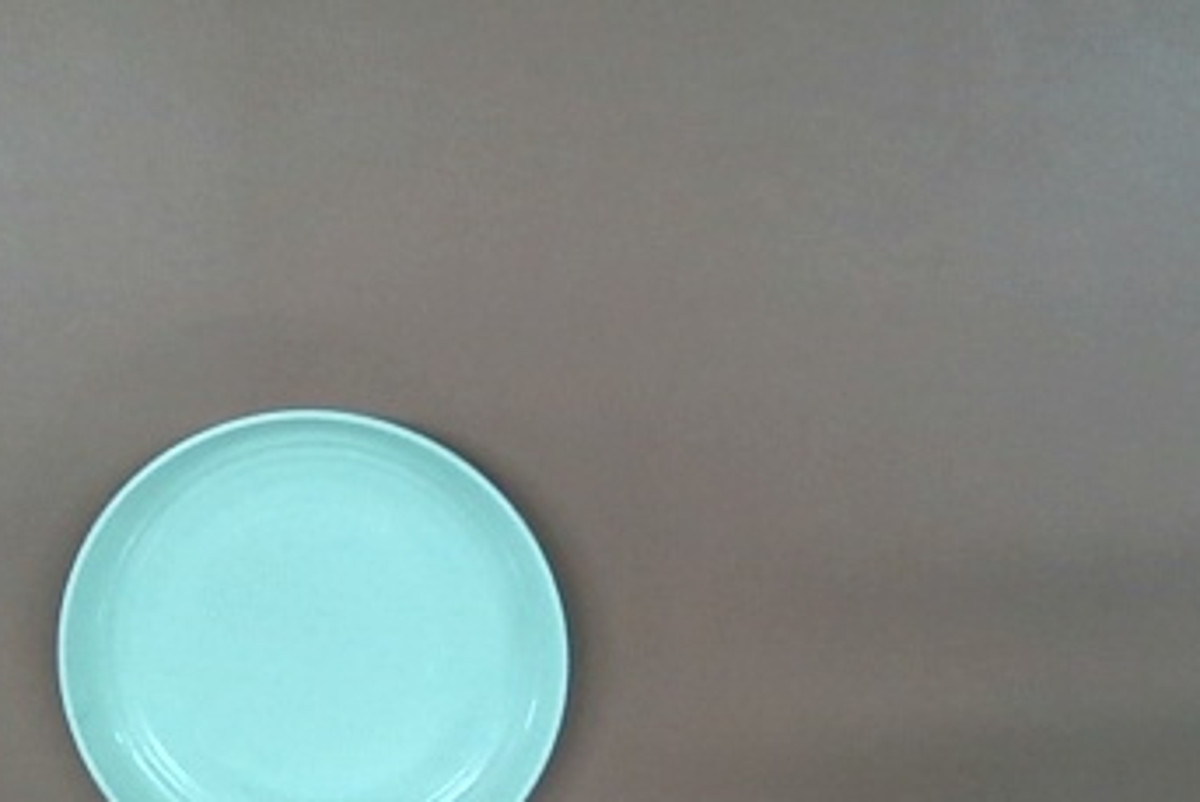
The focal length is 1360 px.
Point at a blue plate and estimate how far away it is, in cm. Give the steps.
Position in the image: (309, 628)
Edges: (61, 656), (568, 656)
Span in the image = 568 - 61 = 507 px
Real span ≈ 19.9 cm
Distance = focal length × real span / span in the image = 1360 × 19.9 / 507 = 53.4 cm
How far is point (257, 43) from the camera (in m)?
0.506
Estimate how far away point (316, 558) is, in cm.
53.8
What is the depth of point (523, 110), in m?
0.507
